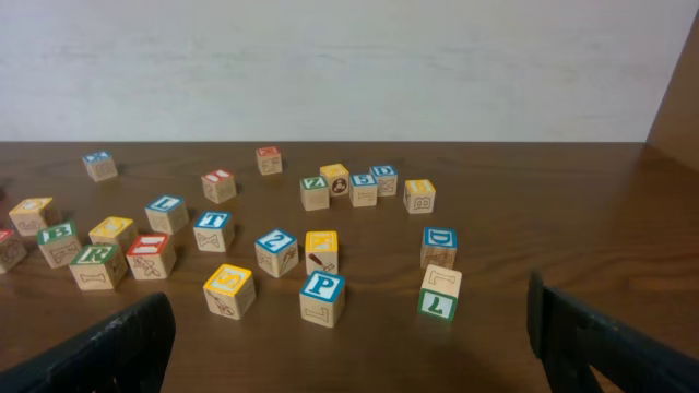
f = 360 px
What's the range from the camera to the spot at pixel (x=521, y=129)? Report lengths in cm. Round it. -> Its depth is about 63 centimeters.
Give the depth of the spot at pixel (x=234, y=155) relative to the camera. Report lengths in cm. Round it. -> The camera is 57 centimeters from the spot at pixel (x=234, y=155).
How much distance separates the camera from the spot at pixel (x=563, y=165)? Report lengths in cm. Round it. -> I'd estimate 56 centimeters.
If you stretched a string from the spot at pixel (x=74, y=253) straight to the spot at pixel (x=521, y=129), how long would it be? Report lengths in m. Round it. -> About 0.67 meters.
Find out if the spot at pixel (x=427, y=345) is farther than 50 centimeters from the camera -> no
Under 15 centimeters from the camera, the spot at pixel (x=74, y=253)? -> no
